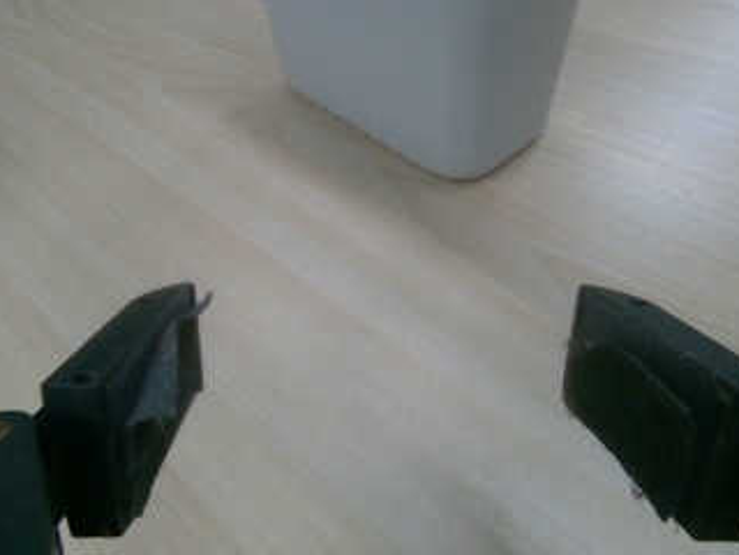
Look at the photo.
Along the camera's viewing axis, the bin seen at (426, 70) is 19.6cm out.
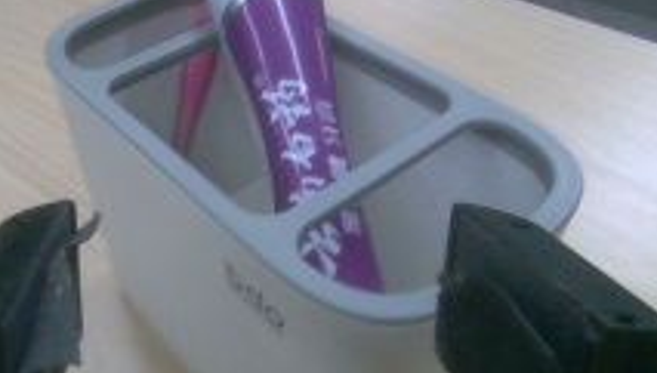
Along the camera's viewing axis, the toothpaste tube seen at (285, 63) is 18.5cm out.
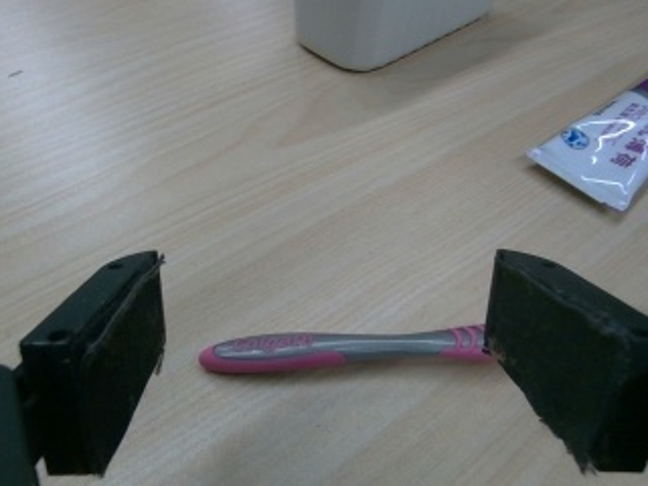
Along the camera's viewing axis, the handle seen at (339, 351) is 14.4cm out.
